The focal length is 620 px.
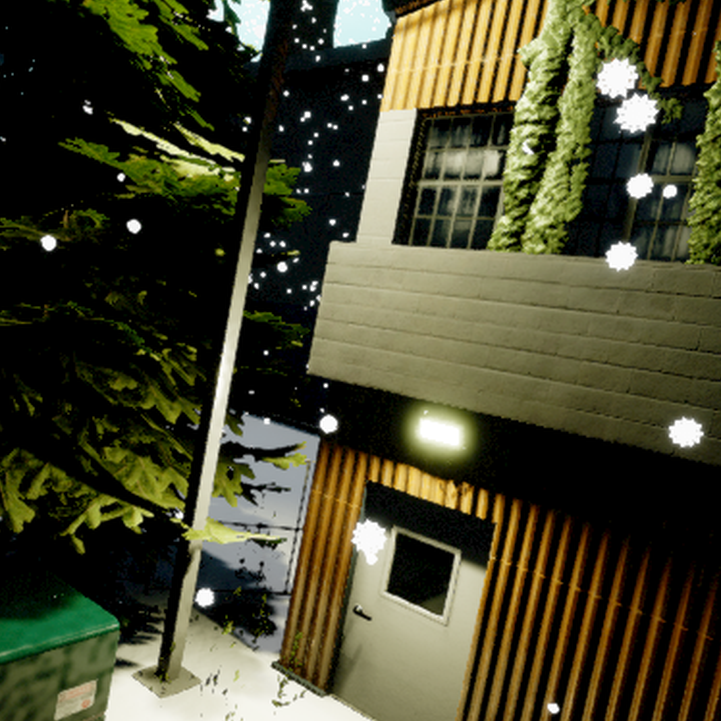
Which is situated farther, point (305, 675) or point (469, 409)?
point (305, 675)

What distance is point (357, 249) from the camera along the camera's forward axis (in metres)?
6.78

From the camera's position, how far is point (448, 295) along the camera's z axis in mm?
6117

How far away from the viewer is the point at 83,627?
488cm

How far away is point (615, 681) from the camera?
202 inches

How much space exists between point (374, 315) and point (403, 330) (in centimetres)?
40

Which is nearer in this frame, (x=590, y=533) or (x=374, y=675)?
(x=590, y=533)

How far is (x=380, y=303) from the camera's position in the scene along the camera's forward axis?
655 cm

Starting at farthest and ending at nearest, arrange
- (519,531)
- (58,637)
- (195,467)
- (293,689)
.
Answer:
(293,689), (195,467), (519,531), (58,637)

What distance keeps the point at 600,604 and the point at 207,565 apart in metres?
6.50

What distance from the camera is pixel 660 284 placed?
508 cm

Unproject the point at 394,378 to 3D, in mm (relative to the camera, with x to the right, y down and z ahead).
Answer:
(337, 205, 6365)

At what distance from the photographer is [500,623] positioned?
5711 mm

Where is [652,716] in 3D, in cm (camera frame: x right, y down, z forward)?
(236, 289, 495)

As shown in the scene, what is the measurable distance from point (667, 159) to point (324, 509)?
4792 mm

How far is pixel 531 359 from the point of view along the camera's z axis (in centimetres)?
560

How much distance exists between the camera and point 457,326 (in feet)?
19.8

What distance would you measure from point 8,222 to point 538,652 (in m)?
5.94

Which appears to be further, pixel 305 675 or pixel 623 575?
pixel 305 675

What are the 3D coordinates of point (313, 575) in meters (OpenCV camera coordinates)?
(-0.55, 2.48, 6.94)

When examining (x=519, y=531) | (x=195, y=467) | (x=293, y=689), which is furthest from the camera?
(x=293, y=689)

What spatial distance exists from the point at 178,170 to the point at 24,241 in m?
1.89

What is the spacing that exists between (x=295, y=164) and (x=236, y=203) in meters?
23.7
